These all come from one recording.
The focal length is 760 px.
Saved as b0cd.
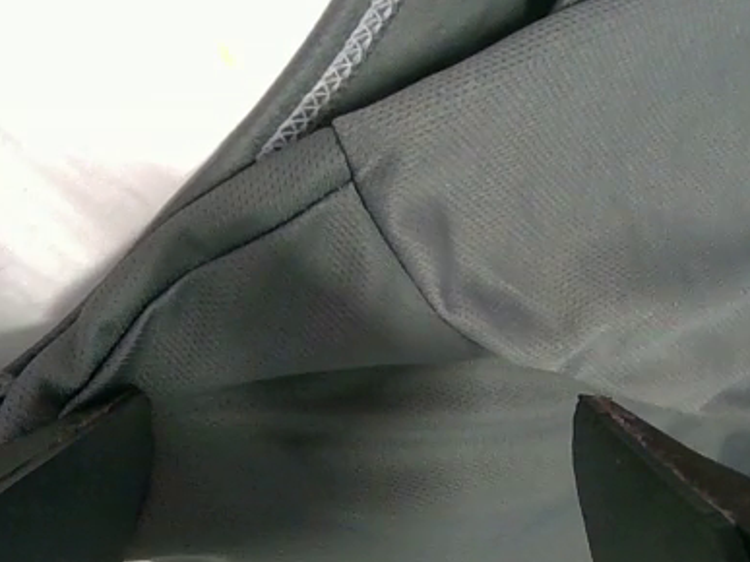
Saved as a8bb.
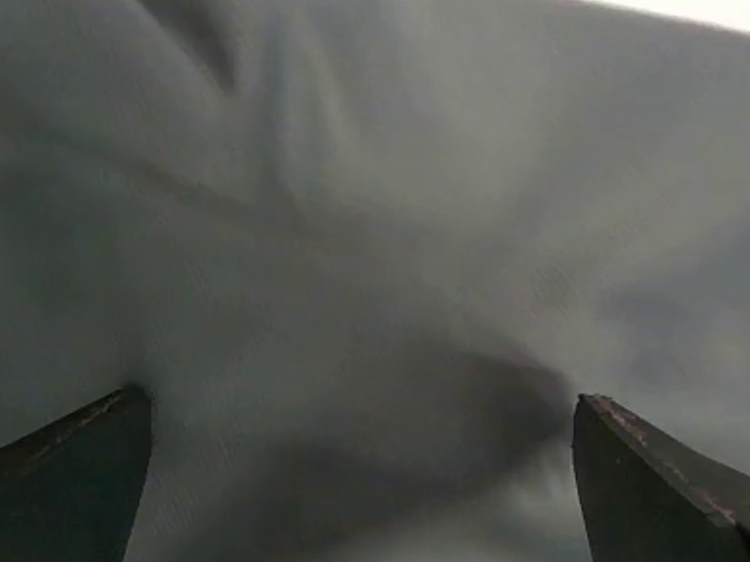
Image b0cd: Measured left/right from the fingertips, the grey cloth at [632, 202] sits 6.6 cm right.
